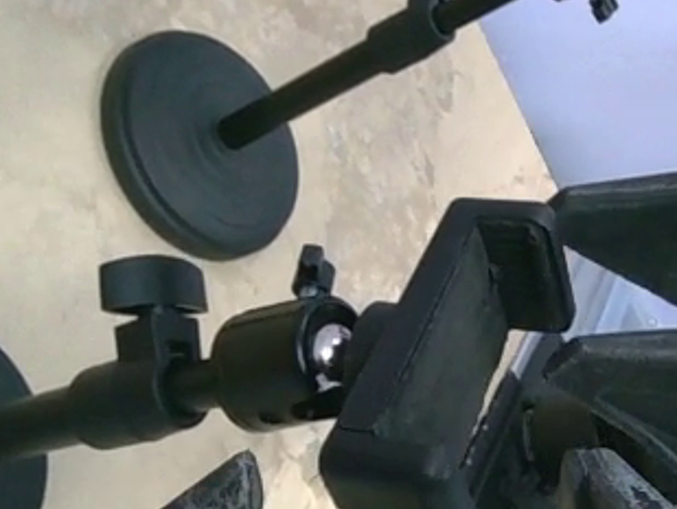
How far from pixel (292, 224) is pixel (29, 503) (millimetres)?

219 millimetres

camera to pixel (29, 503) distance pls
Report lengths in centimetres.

34.5 centimetres

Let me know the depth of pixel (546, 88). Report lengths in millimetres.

812 millimetres

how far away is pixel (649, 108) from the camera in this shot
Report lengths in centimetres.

77.8 centimetres

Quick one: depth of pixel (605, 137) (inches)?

31.8 inches

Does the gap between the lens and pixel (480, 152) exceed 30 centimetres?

yes

